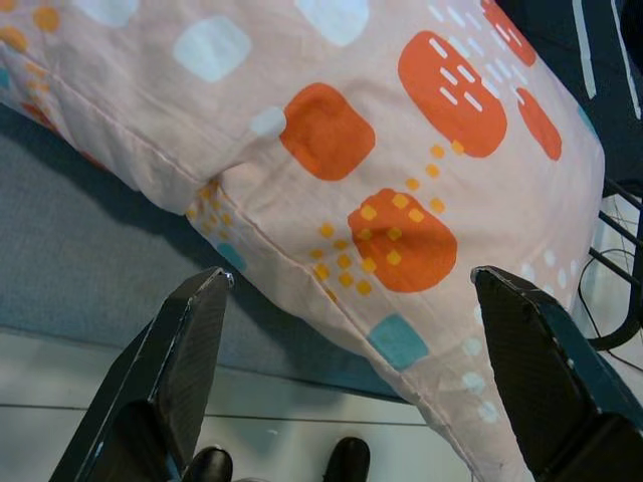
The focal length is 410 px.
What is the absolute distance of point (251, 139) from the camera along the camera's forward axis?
258 mm

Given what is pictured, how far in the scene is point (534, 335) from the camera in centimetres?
8.1

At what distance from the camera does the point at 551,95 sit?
13.94 inches

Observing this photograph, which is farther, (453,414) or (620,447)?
(453,414)

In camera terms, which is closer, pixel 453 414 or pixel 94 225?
pixel 453 414

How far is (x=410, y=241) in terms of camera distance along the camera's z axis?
26.9cm

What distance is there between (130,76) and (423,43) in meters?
0.202

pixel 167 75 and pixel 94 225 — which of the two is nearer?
pixel 167 75

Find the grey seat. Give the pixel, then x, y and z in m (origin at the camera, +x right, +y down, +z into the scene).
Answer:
[91,272], at (-0.190, 0.024, 0.321)

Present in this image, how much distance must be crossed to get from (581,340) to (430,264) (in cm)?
19.7

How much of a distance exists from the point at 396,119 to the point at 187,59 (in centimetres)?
14.0

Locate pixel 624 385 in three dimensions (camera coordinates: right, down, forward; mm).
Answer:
(49, 24, 69)

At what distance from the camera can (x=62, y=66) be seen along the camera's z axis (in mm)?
251

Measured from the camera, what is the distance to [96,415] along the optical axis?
6.4 centimetres

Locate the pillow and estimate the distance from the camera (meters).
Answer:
(402, 151), 0.273 meters

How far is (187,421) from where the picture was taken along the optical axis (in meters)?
0.079

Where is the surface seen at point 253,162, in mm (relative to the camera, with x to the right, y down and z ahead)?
(-50, -52, 264)

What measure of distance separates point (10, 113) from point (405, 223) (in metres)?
0.322

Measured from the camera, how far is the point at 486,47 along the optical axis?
0.321 metres
